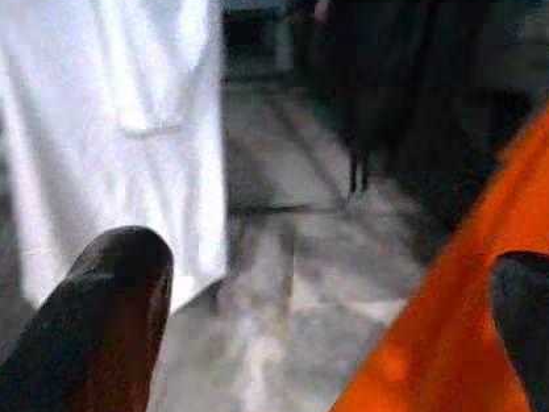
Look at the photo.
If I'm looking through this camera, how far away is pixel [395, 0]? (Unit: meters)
0.930 m, roughly.

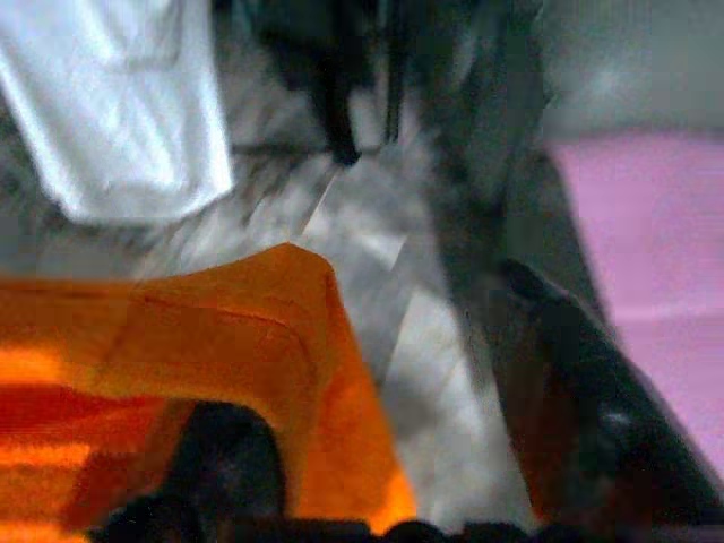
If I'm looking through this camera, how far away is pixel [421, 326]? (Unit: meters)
0.924 m, roughly.

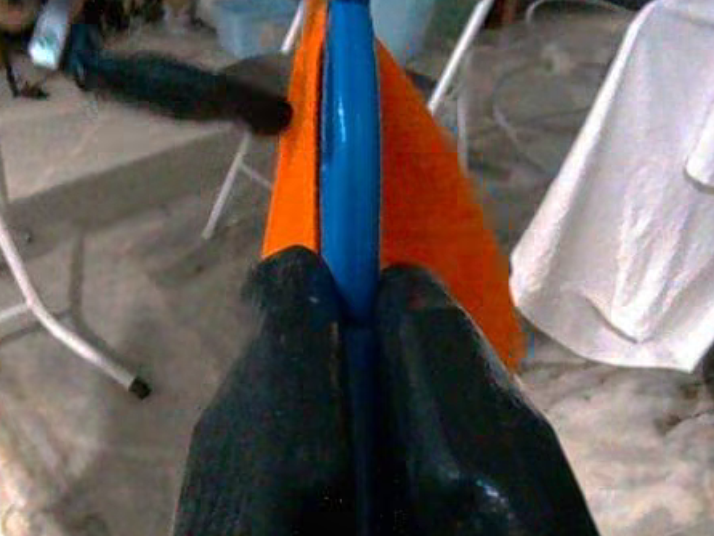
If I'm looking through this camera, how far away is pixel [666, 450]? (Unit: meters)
1.060 m, roughly.

